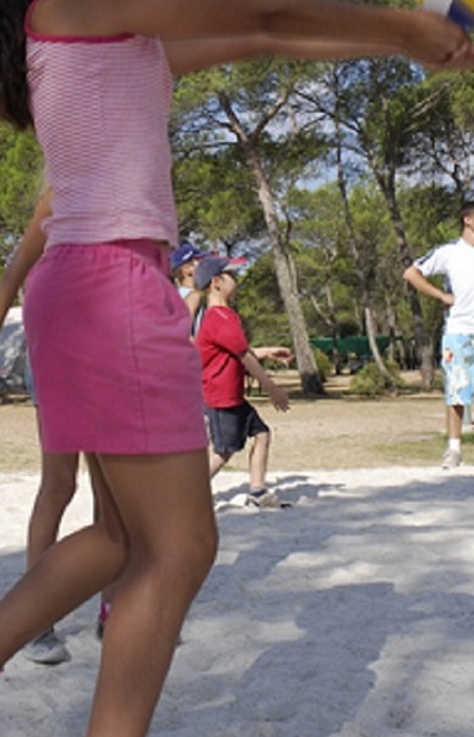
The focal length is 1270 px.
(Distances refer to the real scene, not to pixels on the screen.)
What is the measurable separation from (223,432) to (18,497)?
1.62 metres

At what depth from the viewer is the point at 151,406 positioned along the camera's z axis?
206cm

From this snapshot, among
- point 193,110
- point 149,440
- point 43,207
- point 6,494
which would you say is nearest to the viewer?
point 149,440

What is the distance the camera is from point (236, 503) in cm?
704

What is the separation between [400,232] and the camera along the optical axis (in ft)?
102

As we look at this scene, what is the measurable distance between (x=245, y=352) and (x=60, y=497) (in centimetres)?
350

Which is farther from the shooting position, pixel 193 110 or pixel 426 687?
pixel 193 110

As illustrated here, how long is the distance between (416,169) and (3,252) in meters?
12.7

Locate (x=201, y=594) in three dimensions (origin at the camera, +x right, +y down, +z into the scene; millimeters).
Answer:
(-124, 776, 4385)

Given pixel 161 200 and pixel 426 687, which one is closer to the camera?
pixel 161 200

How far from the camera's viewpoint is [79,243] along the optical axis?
6.98 feet

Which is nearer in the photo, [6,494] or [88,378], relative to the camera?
[88,378]

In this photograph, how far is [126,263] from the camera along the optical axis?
2.11m

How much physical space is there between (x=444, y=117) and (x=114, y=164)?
32.4 m

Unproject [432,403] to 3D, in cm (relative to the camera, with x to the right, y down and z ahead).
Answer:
(371, 67, 2426)

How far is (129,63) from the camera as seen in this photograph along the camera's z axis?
2125mm

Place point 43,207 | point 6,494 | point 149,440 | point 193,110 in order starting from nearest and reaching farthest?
point 149,440, point 43,207, point 6,494, point 193,110

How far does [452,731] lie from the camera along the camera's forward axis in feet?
9.31

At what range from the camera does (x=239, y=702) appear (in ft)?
10.4

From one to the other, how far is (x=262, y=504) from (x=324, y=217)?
148 feet

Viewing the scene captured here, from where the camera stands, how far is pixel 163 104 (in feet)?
7.27

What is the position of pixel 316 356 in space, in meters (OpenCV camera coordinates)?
(2.48, -0.36, 39.60)

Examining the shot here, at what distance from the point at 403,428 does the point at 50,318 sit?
14.3 m
